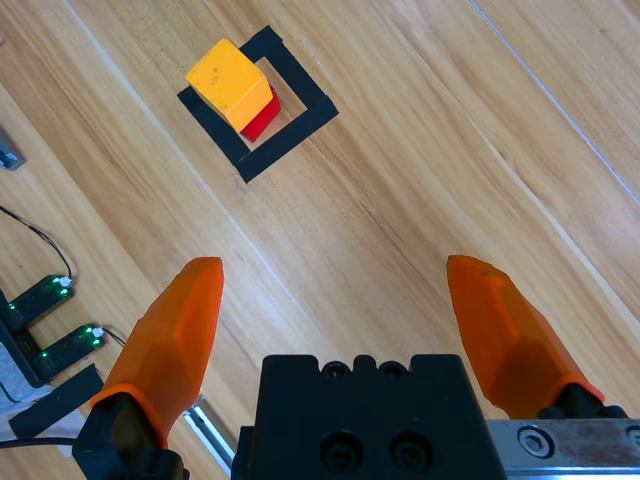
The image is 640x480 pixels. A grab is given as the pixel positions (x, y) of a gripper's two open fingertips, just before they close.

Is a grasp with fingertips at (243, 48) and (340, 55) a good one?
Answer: No

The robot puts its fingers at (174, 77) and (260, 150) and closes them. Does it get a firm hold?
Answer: Yes

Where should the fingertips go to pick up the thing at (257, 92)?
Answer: [[198, 125], [269, 63]]

